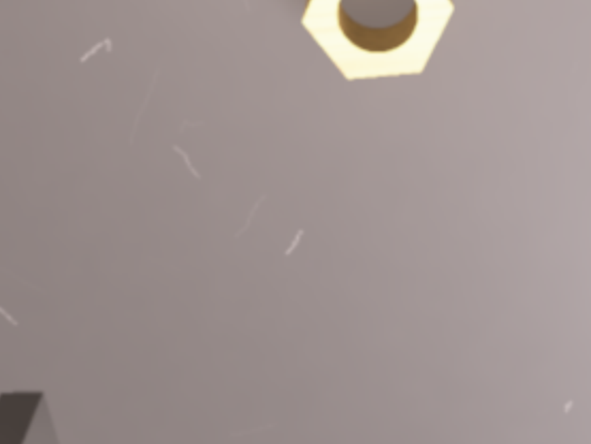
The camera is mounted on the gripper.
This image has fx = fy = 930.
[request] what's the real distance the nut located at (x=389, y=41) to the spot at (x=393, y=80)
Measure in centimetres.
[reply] 1.5 cm.
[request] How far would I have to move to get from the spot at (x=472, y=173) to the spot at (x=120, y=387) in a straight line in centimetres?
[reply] 11.5 cm.
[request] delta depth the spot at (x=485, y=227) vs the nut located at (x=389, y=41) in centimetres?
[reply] 3.3 cm.
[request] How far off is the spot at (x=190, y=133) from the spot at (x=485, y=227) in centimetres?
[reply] 7.4 cm.
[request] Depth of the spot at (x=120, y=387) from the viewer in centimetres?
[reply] 26.3 cm.
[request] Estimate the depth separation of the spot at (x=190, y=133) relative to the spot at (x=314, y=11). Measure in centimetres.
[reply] 3.3 cm.
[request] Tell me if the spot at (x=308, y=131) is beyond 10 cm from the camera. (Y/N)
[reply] Y.
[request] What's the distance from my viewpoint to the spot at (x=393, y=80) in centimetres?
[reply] 20.6 cm.
